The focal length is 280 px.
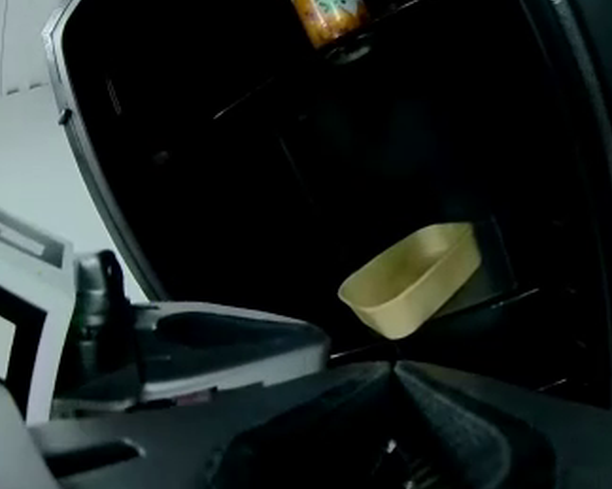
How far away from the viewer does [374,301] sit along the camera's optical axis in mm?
321

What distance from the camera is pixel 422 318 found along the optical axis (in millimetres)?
253

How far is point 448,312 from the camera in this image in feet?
0.842

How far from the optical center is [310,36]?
0.229 m

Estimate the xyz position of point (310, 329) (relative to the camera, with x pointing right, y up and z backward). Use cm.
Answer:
(0.2, -4.9, -16.6)

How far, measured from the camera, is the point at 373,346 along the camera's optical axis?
11.75 inches

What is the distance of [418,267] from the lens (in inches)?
14.16

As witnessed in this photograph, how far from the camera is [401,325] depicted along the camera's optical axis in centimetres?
25.4

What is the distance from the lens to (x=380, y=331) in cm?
27.3

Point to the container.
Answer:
(410,274)
